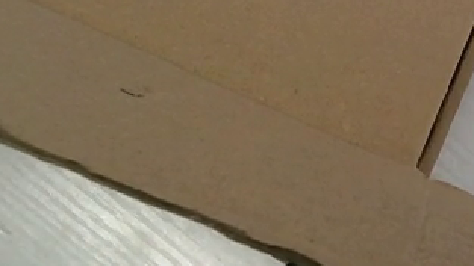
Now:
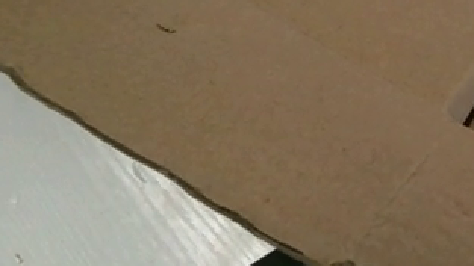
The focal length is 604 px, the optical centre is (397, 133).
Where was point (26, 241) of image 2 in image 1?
out of view
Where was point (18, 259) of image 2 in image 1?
out of view
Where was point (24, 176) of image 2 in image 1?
out of view
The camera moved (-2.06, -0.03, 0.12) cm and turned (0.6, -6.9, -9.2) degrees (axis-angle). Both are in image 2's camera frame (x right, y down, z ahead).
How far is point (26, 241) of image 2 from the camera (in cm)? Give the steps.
Match in image 1: out of view, so can't triangulate
Depth ≈ 22.5 cm
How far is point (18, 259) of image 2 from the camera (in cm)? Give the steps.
Match in image 1: out of view, so can't triangulate
Depth ≈ 22.5 cm
